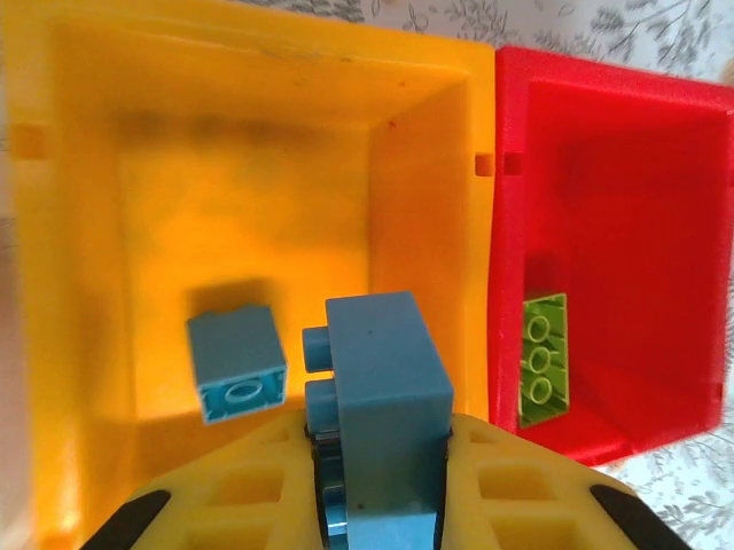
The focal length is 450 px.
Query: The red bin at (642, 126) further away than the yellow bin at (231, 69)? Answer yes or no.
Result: yes
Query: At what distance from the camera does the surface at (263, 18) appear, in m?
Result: Approximately 0.105 metres.
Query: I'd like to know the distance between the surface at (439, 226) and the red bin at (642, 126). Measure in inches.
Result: That's roughly 4.4 inches.
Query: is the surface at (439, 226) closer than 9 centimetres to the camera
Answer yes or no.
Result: no
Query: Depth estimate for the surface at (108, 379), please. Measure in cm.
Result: About 12.6 centimetres from the camera.
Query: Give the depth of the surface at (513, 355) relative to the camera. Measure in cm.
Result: I'd say 14.2 centimetres.
